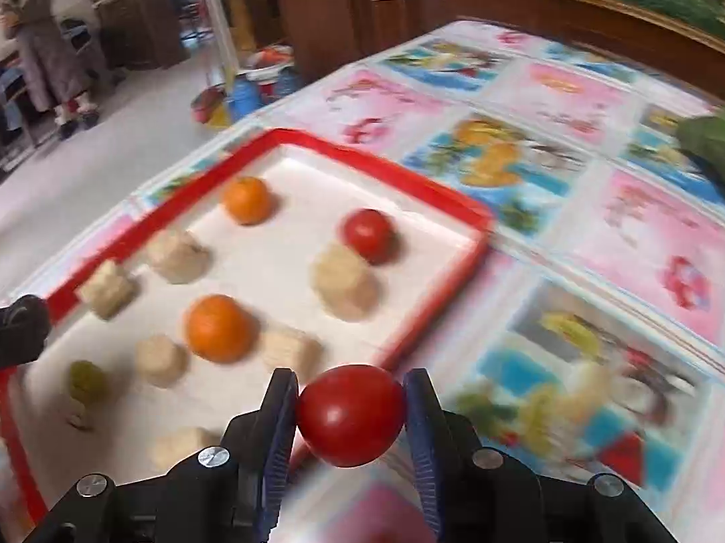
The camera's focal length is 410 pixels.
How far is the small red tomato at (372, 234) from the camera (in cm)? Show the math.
Actual size ≈ 3.3 cm
Opposite edges: (348, 216), (393, 251)
Size in the image = √((393 - 348)² + (251 - 216)²) = 57 px
Distance = focal length · actual size / size in the image = 410 · 3.3 / 57 = 23.7 cm
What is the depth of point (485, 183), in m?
0.286
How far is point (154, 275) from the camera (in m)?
0.270
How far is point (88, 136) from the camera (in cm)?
243.7
